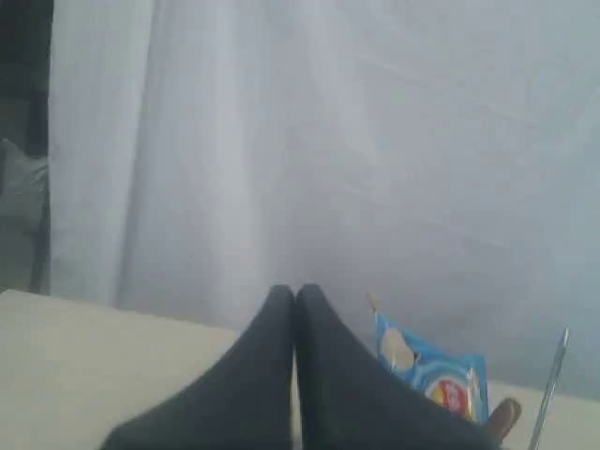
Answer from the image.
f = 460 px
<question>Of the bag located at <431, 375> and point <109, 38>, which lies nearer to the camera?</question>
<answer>bag located at <431, 375></answer>
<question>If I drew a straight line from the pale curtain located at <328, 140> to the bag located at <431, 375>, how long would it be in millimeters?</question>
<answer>569</answer>
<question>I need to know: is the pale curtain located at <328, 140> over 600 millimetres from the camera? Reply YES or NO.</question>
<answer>YES.</answer>
